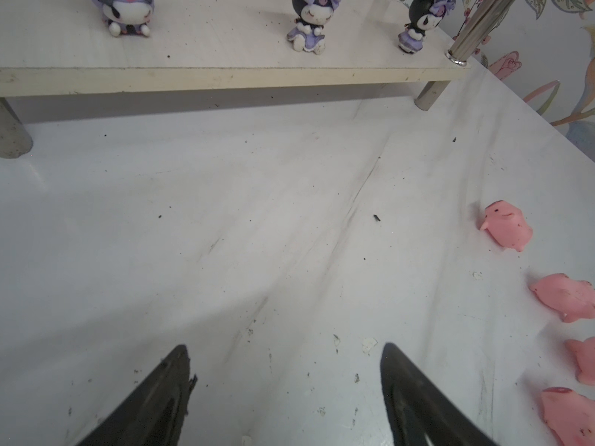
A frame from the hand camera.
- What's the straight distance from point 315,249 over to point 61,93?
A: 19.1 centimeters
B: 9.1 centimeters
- A: 19.1 centimeters
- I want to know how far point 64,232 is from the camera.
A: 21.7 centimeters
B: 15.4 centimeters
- B: 15.4 centimeters
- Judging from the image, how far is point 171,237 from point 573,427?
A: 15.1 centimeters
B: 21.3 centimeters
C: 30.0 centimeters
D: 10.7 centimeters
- C: 30.0 centimeters
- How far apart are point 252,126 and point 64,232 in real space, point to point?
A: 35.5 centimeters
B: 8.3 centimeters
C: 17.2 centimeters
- C: 17.2 centimeters
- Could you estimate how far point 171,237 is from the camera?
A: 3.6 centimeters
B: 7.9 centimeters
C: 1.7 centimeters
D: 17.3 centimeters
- D: 17.3 centimeters
